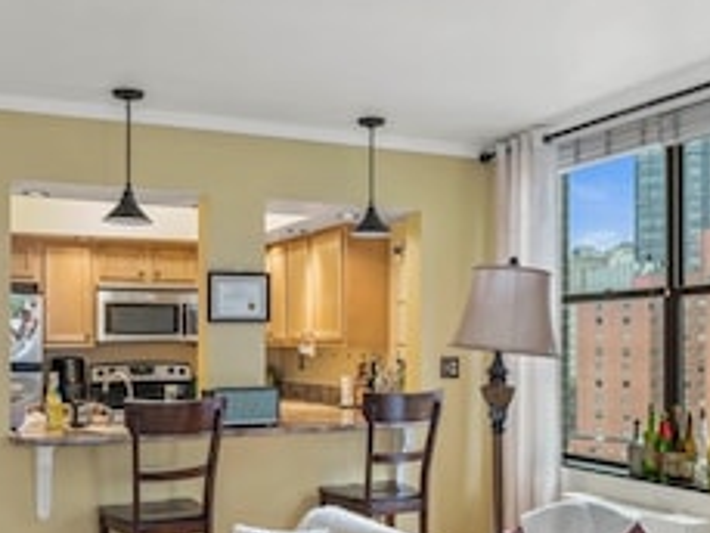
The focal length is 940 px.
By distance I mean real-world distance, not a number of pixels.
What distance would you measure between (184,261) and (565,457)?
11.9ft

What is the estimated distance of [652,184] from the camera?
4467 mm

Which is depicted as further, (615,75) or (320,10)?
(615,75)

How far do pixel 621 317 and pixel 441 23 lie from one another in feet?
6.12

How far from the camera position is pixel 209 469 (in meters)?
4.20

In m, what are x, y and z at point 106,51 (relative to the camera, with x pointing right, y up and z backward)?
(-0.95, 0.81, -3.80)

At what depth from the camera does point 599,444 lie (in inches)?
185

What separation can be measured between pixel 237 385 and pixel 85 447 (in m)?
0.81

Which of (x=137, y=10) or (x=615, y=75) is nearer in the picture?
(x=137, y=10)

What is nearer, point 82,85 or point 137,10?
point 137,10

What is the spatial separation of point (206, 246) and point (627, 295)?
211cm

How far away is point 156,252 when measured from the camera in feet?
23.7

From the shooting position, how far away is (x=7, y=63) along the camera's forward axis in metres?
3.97

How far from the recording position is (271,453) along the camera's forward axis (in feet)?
16.0

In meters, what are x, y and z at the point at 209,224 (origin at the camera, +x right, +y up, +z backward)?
(-0.73, 0.19, -4.86)

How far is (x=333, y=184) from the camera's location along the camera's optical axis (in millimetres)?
5156

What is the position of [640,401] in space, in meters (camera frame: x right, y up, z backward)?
(1.37, -0.66, -4.41)

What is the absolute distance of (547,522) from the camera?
9.85ft

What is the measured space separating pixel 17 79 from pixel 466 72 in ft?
6.27

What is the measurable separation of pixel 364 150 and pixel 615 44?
1.83 m

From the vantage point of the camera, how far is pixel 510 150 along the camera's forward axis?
5184mm
